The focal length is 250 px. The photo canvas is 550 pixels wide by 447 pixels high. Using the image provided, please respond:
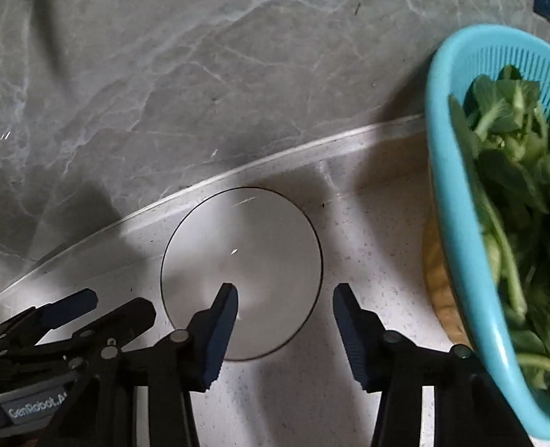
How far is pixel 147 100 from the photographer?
135mm

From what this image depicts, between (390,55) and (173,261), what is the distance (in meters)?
0.23

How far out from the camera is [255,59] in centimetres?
13.1

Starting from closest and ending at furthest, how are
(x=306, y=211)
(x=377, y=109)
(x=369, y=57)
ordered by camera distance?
1. (x=369, y=57)
2. (x=377, y=109)
3. (x=306, y=211)

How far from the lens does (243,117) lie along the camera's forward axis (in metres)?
0.17

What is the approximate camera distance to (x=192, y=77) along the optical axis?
0.13 metres

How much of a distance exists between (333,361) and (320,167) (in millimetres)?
157

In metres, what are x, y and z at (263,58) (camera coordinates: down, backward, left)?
(-0.103, -0.131, 0.008)

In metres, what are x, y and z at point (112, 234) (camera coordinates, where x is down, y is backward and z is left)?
(0.012, -0.232, 0.179)

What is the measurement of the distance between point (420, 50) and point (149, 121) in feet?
0.68

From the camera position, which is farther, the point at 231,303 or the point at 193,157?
the point at 193,157

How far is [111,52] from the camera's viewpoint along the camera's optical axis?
0.10 metres

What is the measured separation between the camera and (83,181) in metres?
0.17

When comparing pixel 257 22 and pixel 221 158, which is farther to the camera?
pixel 221 158

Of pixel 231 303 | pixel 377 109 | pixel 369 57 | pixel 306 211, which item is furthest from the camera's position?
pixel 306 211

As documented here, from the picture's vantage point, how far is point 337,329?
179mm

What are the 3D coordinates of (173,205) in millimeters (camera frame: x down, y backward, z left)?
(-17, -216, 93)

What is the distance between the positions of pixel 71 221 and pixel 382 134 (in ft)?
1.06

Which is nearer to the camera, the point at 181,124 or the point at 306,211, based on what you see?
the point at 181,124

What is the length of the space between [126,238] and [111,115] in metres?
0.15

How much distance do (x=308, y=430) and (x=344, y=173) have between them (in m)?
0.22

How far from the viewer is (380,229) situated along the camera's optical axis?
0.20 metres

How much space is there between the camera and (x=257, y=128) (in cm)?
18.1
